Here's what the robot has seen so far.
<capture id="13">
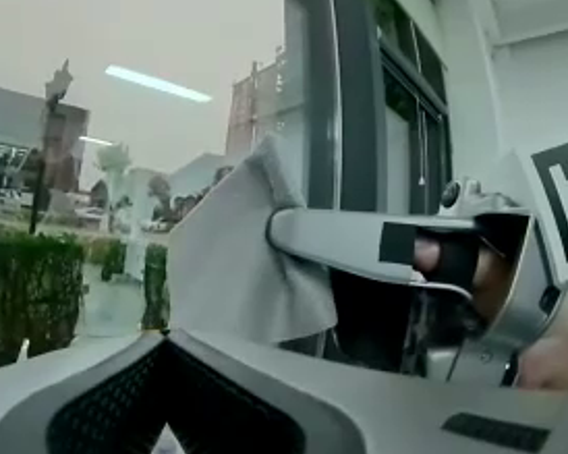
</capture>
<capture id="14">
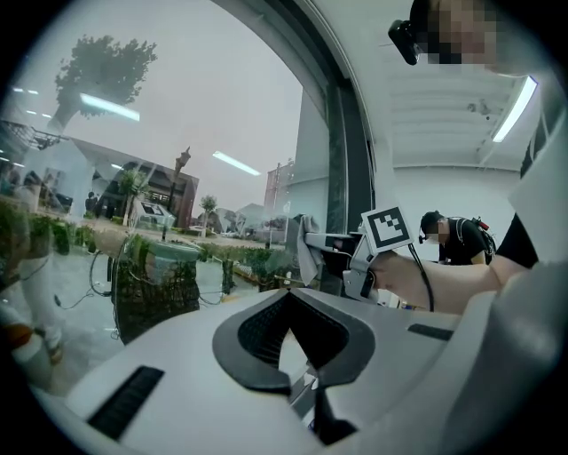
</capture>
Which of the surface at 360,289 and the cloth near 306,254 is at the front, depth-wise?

That's the surface at 360,289.

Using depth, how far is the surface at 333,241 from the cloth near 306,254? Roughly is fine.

I get 7 centimetres.

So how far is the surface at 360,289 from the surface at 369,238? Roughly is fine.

Looks like 9 centimetres.

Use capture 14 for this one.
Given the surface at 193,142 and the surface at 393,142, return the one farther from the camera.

the surface at 393,142

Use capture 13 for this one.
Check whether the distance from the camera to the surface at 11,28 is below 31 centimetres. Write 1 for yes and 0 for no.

0

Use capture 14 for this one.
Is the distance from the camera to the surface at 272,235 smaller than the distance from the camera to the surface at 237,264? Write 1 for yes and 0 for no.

0

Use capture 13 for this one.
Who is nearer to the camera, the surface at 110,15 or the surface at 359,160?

The surface at 110,15 is the nearer one.

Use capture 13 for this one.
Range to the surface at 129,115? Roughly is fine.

Roughly 66 centimetres from the viewpoint.

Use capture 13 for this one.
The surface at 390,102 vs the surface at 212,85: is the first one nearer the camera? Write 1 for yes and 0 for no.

0

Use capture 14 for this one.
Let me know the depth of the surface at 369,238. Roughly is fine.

Roughly 18 centimetres.

